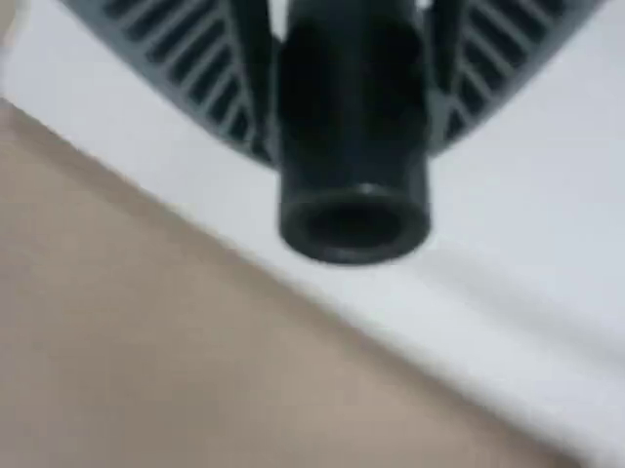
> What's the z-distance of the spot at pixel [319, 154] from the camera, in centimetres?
About 7.7 cm.
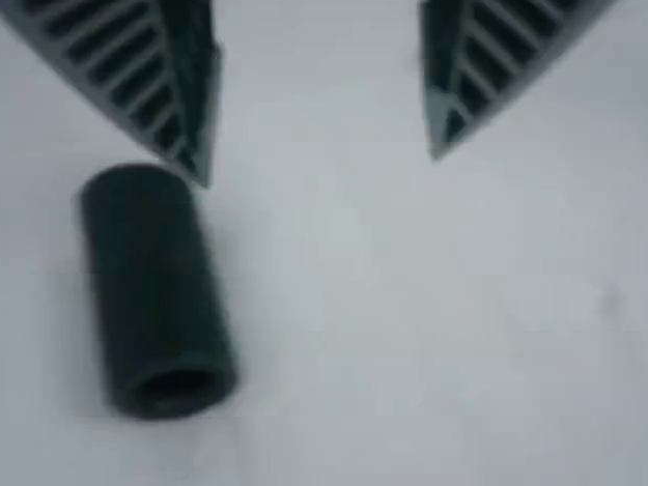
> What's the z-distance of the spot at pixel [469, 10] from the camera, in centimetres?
About 6.9 cm.
